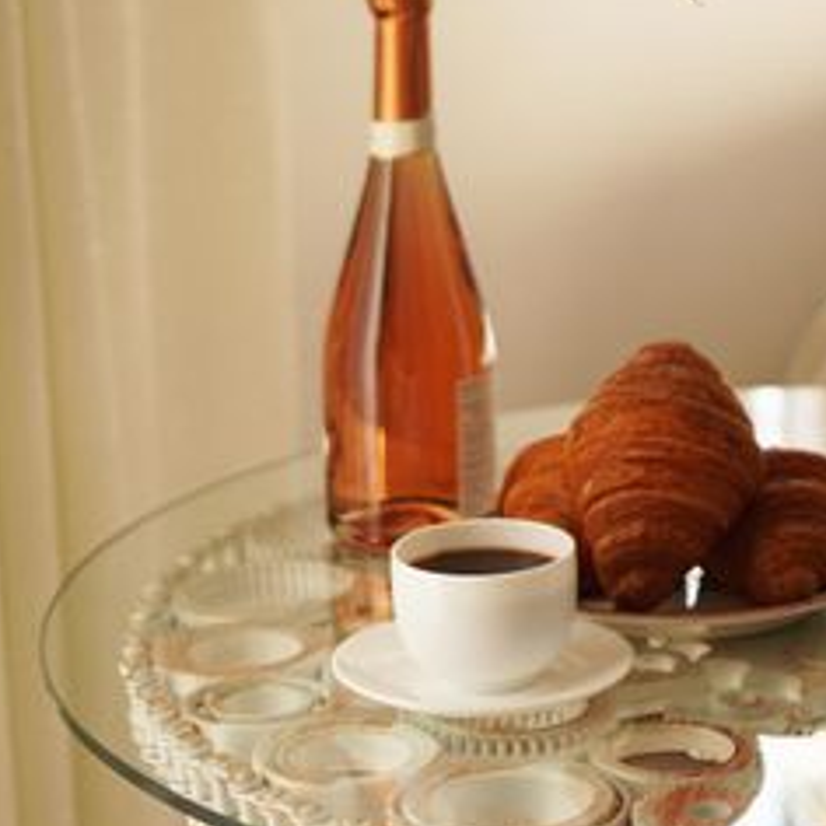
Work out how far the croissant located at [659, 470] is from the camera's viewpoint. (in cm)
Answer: Its depth is about 178.5 centimetres.
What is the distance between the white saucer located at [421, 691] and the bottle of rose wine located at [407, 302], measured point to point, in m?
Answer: I'd say 0.299 metres.
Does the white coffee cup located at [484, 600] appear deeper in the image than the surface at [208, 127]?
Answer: Nope.
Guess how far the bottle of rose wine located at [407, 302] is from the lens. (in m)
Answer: It's about 1.951 metres away.
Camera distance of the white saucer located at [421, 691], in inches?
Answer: It's 67.4 inches away.
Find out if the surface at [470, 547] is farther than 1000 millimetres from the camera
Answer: Yep.
